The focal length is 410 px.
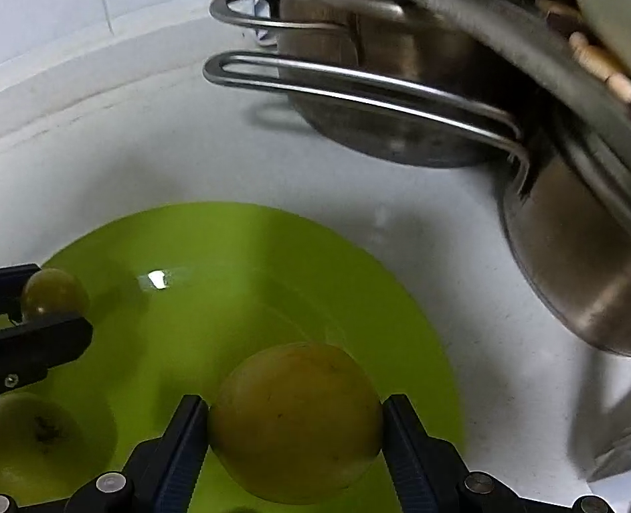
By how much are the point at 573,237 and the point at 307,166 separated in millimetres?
157

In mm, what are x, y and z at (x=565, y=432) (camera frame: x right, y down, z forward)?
(119, 79, 155)

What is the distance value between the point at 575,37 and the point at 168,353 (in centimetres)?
20.1

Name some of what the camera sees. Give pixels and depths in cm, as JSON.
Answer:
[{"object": "small green tomato", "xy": [55, 292], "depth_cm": 12.7}, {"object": "large yellow-green fruit", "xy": [296, 421], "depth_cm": 9.7}, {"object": "green plate", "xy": [396, 301], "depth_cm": 17.1}]

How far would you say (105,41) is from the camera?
280mm

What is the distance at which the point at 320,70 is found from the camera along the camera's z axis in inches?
7.44

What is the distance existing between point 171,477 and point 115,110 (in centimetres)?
30.1

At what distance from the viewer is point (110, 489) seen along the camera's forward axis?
64 millimetres

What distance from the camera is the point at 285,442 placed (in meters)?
0.095

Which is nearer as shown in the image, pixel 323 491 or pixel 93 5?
pixel 323 491

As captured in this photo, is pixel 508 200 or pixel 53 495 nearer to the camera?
pixel 53 495

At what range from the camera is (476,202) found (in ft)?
0.778

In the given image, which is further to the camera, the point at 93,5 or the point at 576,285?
the point at 93,5

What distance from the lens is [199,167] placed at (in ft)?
0.811

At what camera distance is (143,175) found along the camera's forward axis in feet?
0.798

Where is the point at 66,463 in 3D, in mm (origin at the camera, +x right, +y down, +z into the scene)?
(-85, 70, 110)

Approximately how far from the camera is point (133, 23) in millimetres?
285

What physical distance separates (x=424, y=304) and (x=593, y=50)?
0.137 m
